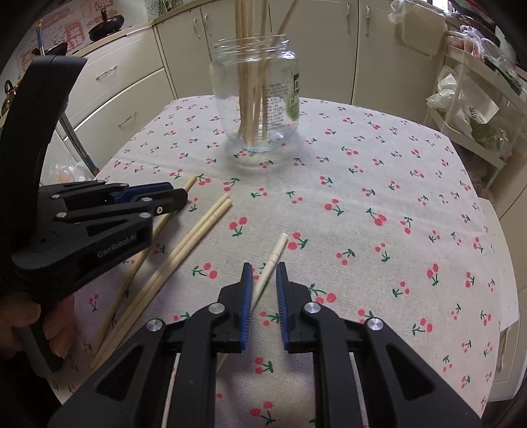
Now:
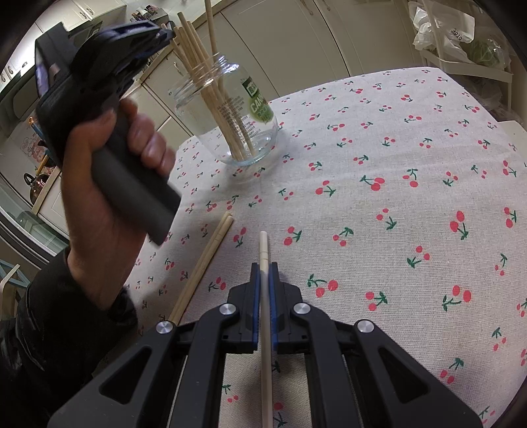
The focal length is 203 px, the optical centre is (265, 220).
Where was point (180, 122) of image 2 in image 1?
[169, 77]
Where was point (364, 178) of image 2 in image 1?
[369, 211]
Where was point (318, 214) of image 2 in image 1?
[325, 229]
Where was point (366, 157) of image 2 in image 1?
[373, 192]
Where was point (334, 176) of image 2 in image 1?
[343, 198]
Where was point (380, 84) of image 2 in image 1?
[396, 129]
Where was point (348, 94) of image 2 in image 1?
[366, 126]
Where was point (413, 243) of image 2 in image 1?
[399, 278]
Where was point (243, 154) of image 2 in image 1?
[254, 139]
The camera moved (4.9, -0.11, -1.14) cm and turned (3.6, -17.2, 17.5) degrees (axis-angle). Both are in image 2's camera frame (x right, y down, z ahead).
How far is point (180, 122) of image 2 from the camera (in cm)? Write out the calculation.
In image 1: (169, 77)
Lens distortion: too large to triangulate
Depth by eye ≈ 122.7 cm
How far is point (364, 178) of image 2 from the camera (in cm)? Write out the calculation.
In image 1: (369, 211)
Lens distortion: too large to triangulate
Depth by eye ≈ 13.1 cm
